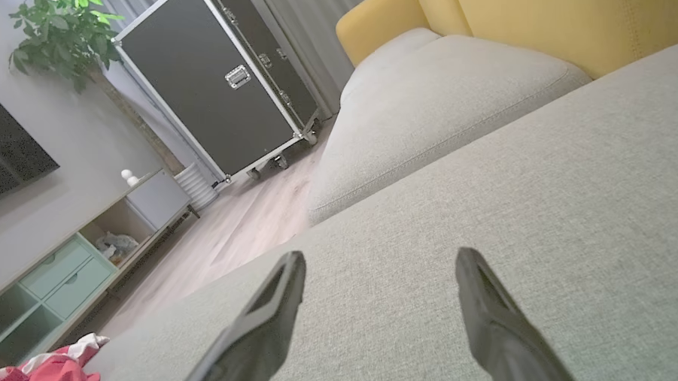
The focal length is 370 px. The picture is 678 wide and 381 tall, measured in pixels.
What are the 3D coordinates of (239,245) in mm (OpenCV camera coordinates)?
(-514, 289, 1971)

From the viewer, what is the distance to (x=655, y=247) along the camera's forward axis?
7.00 inches

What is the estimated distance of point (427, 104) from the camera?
0.74 metres

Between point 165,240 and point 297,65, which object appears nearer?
point 165,240

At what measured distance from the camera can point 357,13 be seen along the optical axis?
9.031 ft

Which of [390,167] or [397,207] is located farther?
[390,167]

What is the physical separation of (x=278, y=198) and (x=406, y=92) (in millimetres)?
1541

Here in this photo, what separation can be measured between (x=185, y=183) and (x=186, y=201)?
31.4 centimetres

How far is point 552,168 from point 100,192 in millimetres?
3351

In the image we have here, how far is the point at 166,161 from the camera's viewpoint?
11.500ft

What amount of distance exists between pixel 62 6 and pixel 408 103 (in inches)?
128.87

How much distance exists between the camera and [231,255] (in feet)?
6.32

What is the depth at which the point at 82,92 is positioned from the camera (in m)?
3.35

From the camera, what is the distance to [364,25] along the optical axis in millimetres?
2746

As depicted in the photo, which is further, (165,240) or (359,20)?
(165,240)

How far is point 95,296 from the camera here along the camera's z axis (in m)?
2.12

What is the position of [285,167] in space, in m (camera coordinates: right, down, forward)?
(-0.401, -0.171, 2.919)
